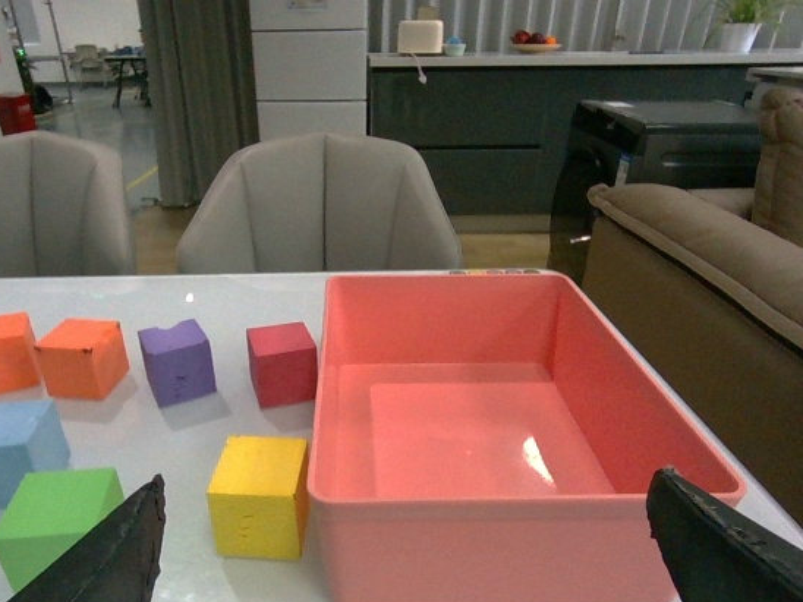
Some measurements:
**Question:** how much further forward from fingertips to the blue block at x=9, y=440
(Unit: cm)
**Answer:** 27.0 centimetres along the approach axis.

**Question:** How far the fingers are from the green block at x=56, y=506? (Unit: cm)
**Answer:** My estimate: 34.4 centimetres.

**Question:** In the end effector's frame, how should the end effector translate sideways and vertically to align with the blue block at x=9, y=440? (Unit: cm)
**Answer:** You'd move 25.4 centimetres left and 20.2 centimetres down.

